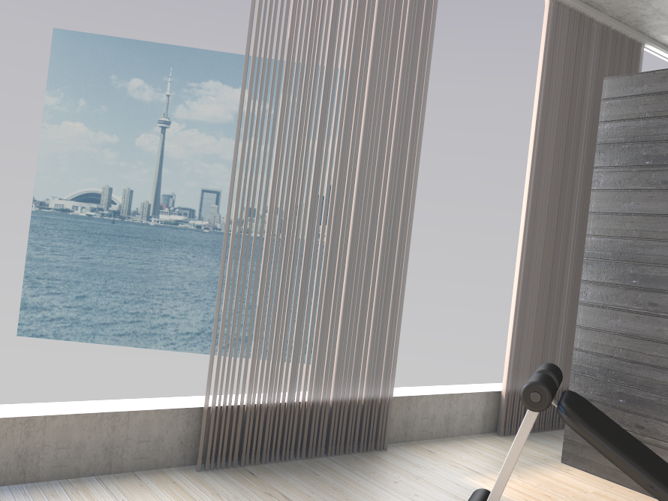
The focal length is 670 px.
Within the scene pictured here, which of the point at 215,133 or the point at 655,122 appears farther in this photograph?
the point at 215,133

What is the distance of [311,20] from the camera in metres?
3.11

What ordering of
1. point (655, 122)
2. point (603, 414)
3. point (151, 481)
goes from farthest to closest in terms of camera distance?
1. point (655, 122)
2. point (151, 481)
3. point (603, 414)

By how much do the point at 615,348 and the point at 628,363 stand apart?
0.10 meters

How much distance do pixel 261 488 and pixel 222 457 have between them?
270mm

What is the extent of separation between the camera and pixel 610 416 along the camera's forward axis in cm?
351

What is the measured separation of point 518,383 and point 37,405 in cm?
280

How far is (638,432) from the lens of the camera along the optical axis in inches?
133

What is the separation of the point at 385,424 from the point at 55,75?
3214 cm

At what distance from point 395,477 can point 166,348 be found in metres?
30.4

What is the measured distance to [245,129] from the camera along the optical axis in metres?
2.92

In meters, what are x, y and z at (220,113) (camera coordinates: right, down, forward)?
(-5.53, -6.68, 32.16)

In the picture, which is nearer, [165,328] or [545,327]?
[545,327]

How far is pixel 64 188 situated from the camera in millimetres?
31421

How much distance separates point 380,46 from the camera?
3332 mm

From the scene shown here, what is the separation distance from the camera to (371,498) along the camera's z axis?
285cm

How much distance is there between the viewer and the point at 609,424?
196cm

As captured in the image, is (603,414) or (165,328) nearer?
(603,414)

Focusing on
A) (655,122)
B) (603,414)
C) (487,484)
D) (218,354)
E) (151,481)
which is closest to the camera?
(603,414)

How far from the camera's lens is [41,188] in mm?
31284

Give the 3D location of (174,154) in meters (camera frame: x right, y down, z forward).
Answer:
(-7.72, -4.65, 31.97)

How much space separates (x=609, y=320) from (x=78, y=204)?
102ft

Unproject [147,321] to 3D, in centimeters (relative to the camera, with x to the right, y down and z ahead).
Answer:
(-899, 340, 3199)
